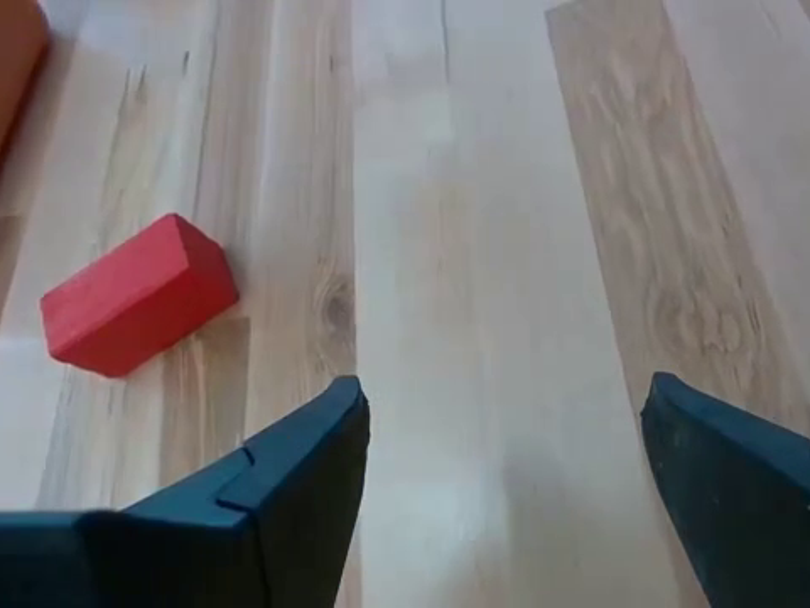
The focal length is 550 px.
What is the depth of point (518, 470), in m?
0.165
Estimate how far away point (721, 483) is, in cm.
7.9
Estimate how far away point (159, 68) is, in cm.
28.9
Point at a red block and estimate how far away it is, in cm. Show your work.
Pixel: (132, 304)
Edges: (106, 256), (166, 347)
Span in the image = sqrt((166 - 106)**2 + (347 - 256)**2) = 109 px
Real span ~ 4.0 cm
Depth = focal length * real span / span in the image = 550 * 4.0 / 109 = 20.2 cm
